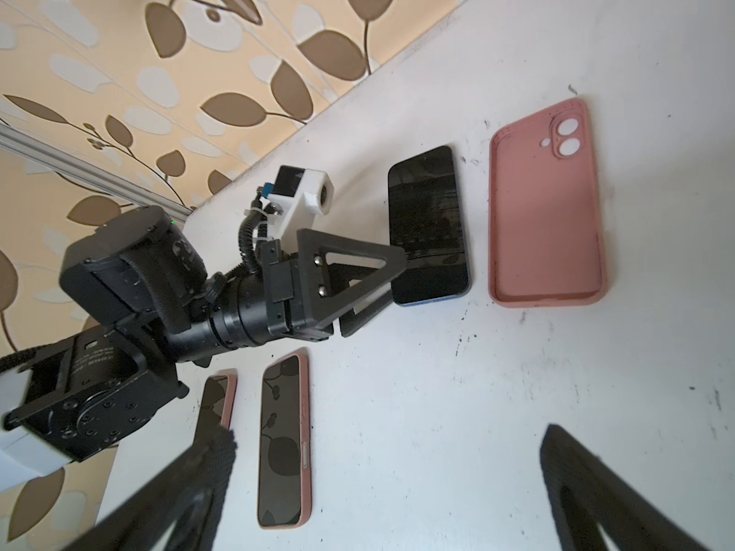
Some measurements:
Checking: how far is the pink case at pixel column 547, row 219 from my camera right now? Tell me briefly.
Maybe 21.8 cm.
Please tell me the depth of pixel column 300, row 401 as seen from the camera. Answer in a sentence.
It's about 33.0 cm away.
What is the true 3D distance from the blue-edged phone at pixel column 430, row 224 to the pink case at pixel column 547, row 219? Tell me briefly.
Roughly 9.9 cm.
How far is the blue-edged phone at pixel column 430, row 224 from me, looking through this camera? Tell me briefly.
28.6 cm from the camera.
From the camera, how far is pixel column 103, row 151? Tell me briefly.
Estimated at 71.0 cm.
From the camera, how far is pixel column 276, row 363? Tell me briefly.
About 37.6 cm from the camera.
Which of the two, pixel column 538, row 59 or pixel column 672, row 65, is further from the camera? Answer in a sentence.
Pixel column 538, row 59 is deeper.
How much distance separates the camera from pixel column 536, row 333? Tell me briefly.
Approximately 20.7 cm.
